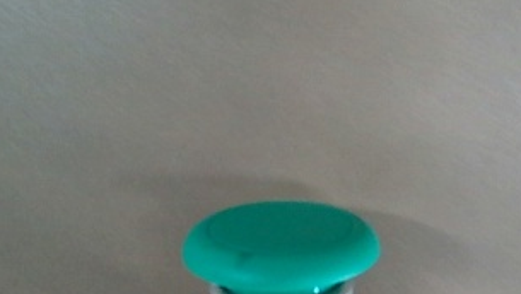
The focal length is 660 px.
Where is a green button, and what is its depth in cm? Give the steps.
Pixel: (277, 253)
Endpoints: (183, 255), (378, 255)
Size in the image = 378 − 183 = 195 px
Real size ≈ 3.6 cm
Depth = focal length × real size / size in the image = 660 × 3.6 / 195 = 12.2 cm
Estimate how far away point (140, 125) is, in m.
0.159
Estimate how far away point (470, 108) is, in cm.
15.4
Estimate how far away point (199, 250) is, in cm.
12.4
